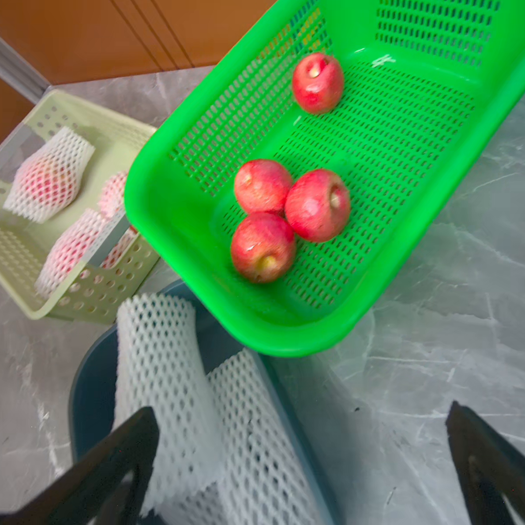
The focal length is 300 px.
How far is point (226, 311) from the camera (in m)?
0.205
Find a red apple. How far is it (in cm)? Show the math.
Pixel: (317, 77)
Edges: (292, 83), (344, 83)
Span in the image = 344 − 292 = 52 px
Physical span ≈ 5.9 cm
Depth = focal length × physical span / span in the image = 300 × 5.9 / 52 = 34.0 cm
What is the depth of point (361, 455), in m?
0.234
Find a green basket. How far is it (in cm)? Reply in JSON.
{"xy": [440, 58], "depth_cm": 34.0}
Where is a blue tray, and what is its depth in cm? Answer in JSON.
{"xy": [93, 388], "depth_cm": 26.3}
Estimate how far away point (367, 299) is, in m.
0.179
